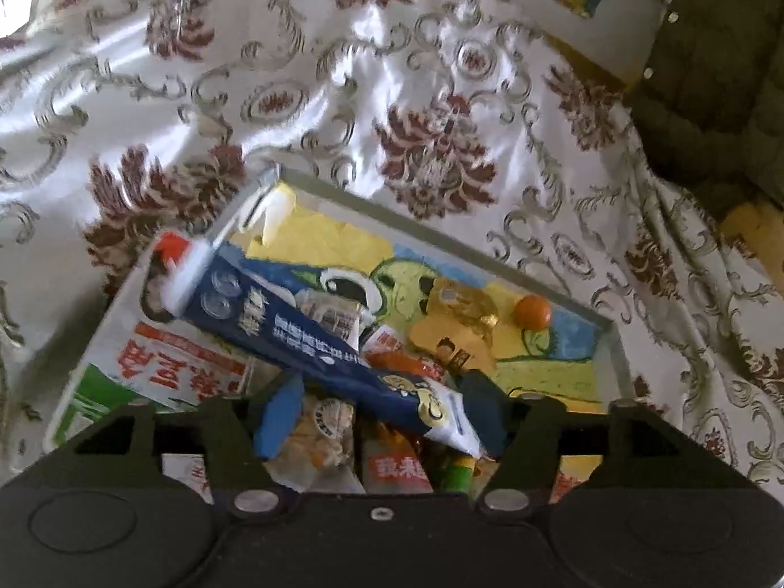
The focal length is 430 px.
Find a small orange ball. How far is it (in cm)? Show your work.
Location: (534, 310)
Edge pixels: (532, 294), (532, 331)
Apparent size = 331 - 294 = 37 px
Actual size ≈ 3.3 cm
Depth = focal length * actual size / apparent size = 430 * 3.3 / 37 = 38.4 cm
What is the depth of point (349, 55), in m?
0.439
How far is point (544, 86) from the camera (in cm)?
55.3
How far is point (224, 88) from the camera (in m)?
0.391
